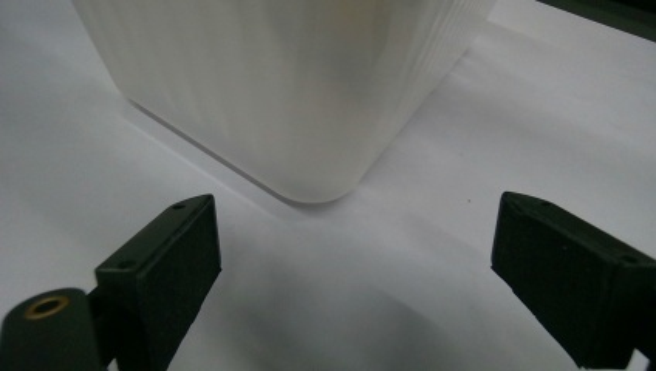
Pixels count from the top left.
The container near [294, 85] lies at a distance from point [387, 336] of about 89 millimeters.
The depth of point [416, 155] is 178 millimeters.
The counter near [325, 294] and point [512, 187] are 117 millimeters apart.
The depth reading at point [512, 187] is 174 millimeters.
